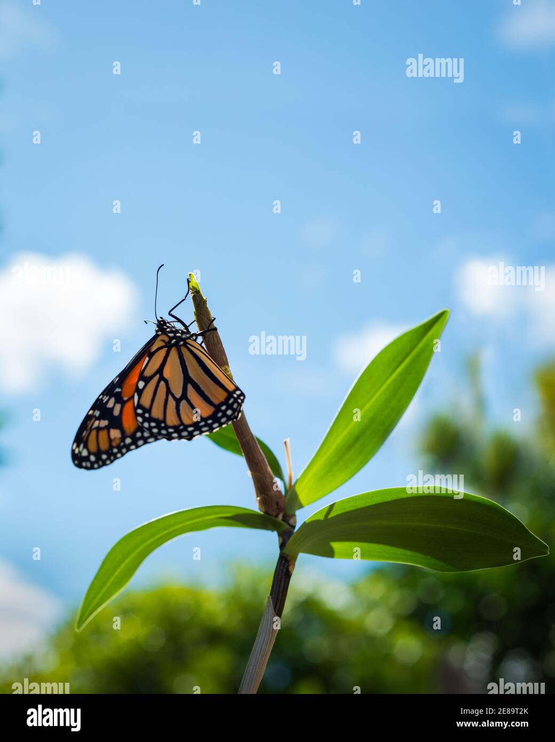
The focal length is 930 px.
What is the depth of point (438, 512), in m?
0.334
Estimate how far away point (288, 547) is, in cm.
33.5
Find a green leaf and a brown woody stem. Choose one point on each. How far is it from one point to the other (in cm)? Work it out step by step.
Green leaf: at (417, 531), depth ≈ 33.8 cm
Brown woody stem: at (263, 502), depth ≈ 34.1 cm
Offset in the image plane ≈ 5.7 cm
Depth offset = 34.1 - 33.8 = 0.3 cm
Distance = sqrt(offset in the image plane^2 + depth offset^2) = sqrt(5.7^2 + 0.3^2) = 5.7 cm
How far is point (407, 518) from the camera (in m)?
0.336
